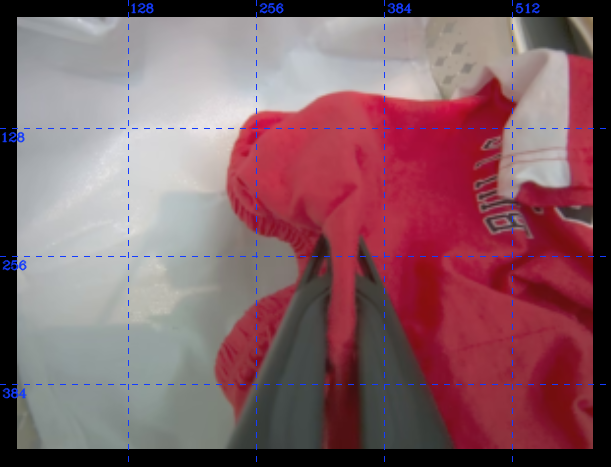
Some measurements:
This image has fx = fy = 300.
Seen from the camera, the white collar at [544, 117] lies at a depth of 12.0 centimeters.
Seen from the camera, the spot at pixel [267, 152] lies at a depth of 12.1 centimeters.
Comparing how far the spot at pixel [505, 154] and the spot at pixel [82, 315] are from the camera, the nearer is the spot at pixel [505, 154].
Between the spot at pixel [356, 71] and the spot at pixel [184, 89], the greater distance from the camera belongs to the spot at pixel [356, 71].
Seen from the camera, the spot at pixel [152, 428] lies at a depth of 14.7 centimeters.
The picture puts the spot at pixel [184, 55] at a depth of 14.7 centimeters.
